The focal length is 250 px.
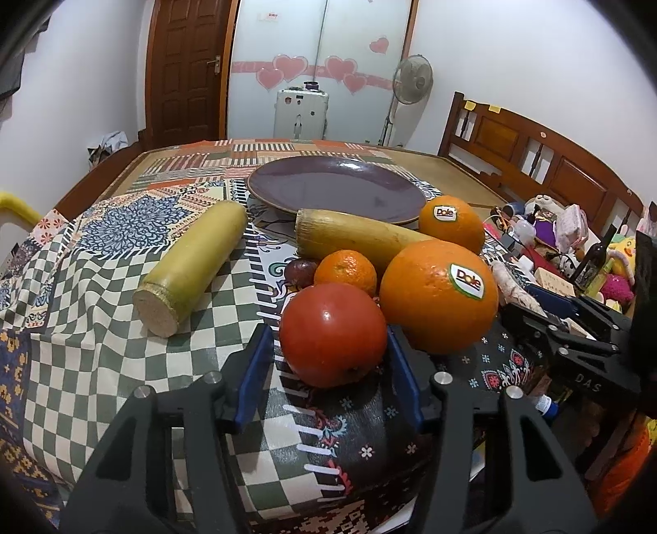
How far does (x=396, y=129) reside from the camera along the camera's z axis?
77.85 inches

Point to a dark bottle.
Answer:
[591,258]

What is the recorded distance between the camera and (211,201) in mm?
255

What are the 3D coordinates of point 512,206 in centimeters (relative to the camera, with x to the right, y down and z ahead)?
(79.0, -25.2, 86.1)

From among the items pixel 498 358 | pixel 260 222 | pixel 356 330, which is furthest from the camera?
pixel 260 222

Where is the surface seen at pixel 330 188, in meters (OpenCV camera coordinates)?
(0.002, -0.087, 0.280)

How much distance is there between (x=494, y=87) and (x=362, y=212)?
1626 millimetres

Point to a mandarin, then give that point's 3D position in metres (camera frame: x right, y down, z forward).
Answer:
[347, 271], at (0.010, 0.004, 0.138)

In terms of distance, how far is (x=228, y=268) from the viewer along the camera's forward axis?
17.3cm

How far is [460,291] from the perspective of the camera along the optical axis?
0.331 ft

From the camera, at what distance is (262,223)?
0.227m

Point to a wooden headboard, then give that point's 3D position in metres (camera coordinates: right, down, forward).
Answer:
(534, 156), at (1.100, -0.582, 0.925)

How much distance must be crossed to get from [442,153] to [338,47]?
4.077 feet

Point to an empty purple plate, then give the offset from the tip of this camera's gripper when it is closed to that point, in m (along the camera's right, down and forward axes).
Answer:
[336, 189], offset (0.009, -0.122, 0.152)

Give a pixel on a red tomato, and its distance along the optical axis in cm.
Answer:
(332, 334), 9.0 cm

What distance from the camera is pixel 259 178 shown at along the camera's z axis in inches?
10.22

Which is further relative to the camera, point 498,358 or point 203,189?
point 203,189

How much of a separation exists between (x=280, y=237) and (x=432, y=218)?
0.126m

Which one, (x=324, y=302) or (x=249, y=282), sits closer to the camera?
(x=324, y=302)

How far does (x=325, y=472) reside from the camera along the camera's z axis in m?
0.080

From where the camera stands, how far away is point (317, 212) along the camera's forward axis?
0.165m

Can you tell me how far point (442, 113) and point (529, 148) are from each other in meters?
0.790
